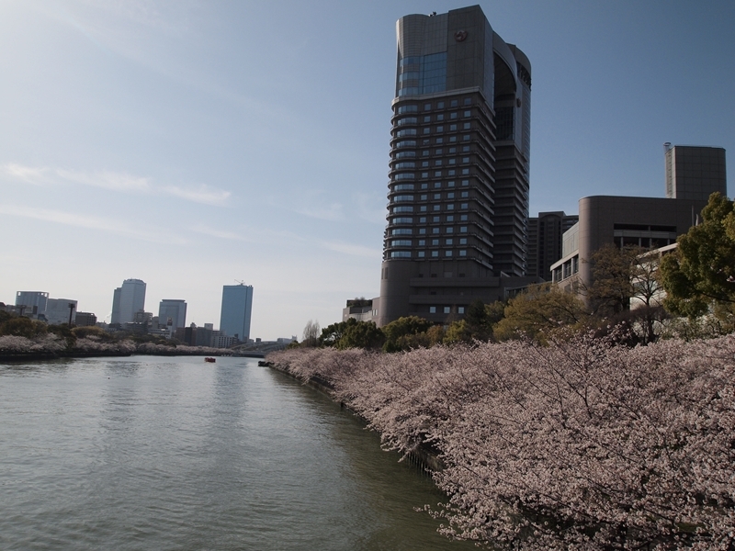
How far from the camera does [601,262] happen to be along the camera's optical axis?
41688 mm

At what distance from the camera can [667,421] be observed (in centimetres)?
869

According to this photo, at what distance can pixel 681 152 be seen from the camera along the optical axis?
7594 centimetres

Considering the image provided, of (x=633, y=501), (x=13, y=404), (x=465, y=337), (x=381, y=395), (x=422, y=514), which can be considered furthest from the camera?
(x=465, y=337)

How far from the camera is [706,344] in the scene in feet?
42.5

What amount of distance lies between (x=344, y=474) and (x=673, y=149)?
2974 inches

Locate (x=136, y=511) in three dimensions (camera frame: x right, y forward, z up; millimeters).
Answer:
(-6451, 15461, -6580)

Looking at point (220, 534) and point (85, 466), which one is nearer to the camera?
point (220, 534)

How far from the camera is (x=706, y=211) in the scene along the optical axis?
24.8 metres

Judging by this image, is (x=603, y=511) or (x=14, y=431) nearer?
(x=603, y=511)

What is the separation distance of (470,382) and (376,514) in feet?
16.9

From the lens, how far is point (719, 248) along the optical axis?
75.3 ft

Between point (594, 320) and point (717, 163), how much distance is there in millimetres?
53240

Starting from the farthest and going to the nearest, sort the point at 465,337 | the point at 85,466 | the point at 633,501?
the point at 465,337 → the point at 85,466 → the point at 633,501

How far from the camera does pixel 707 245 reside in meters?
23.3

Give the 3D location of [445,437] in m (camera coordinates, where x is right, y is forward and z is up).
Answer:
(2.22, 15.86, -4.64)

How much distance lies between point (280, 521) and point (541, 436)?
823cm

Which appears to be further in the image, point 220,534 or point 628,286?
point 628,286

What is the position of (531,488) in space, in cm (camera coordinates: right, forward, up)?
(265, 895, -344)

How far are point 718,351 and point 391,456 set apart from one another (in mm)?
15679

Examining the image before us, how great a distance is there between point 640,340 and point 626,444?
22636 millimetres

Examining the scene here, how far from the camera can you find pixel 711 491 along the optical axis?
685 centimetres

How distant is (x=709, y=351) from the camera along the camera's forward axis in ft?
39.6
